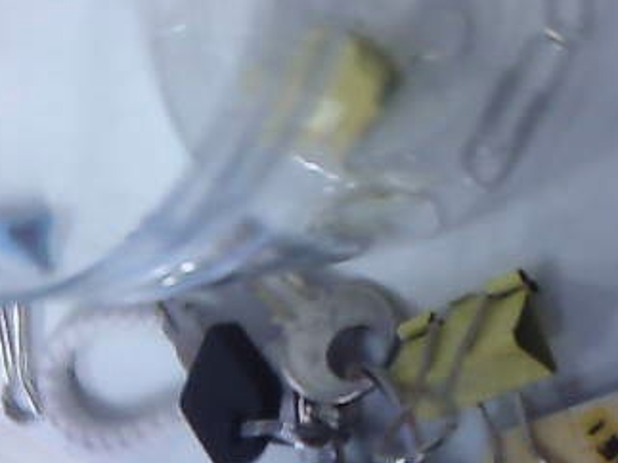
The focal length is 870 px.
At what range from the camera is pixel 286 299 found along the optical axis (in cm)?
16.3

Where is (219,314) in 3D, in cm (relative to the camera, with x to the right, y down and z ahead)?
(-1.7, 1.6, 17.2)

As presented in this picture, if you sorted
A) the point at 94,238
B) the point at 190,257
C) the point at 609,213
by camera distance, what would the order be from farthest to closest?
the point at 94,238 > the point at 190,257 > the point at 609,213

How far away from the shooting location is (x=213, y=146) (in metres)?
0.178

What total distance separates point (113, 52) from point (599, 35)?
110 millimetres

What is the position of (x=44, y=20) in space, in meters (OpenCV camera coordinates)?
(-0.060, -0.049, 0.209)

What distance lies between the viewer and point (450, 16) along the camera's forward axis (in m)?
0.140

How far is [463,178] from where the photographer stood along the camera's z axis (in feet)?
0.464

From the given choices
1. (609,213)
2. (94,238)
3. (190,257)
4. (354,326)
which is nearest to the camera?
(609,213)

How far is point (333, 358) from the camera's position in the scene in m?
0.153

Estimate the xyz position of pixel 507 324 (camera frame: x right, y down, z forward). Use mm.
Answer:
(31, 15, 135)

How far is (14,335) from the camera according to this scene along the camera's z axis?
0.223 m

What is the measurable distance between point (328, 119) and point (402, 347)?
0.041 metres

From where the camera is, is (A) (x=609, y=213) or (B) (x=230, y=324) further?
(B) (x=230, y=324)

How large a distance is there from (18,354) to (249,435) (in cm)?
8.7

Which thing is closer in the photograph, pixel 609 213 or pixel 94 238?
pixel 609 213

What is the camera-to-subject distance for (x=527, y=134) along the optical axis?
13.5cm

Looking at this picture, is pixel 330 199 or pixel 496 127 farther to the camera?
pixel 330 199

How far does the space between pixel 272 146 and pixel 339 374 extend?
4.4cm

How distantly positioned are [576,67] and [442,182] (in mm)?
29

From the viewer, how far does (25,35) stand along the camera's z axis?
0.213 m

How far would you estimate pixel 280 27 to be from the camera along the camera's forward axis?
0.163 m
